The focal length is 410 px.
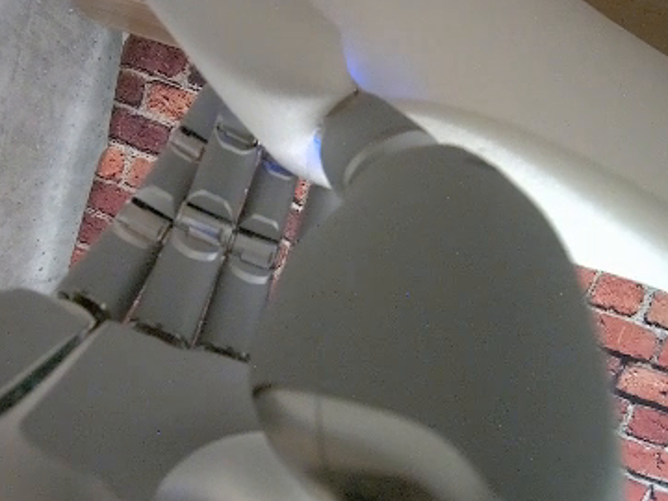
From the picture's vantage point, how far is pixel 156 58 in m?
0.758

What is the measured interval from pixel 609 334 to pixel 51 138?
1.128 metres

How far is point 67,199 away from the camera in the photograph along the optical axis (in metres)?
0.754

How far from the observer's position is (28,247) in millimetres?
713

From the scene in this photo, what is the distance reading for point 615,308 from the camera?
903mm

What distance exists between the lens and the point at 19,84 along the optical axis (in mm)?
584

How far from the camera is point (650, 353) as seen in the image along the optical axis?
0.919 m

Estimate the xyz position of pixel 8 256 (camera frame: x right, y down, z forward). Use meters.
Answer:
(-0.595, 0.011, 0.659)

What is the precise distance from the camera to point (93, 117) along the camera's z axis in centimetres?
74.3

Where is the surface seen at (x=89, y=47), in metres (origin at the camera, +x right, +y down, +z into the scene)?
(-0.482, -0.373, 0.744)

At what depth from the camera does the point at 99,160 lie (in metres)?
0.755

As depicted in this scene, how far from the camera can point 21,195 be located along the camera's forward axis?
0.656 meters

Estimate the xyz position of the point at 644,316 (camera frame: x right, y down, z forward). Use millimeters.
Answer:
(577, 117, 911)
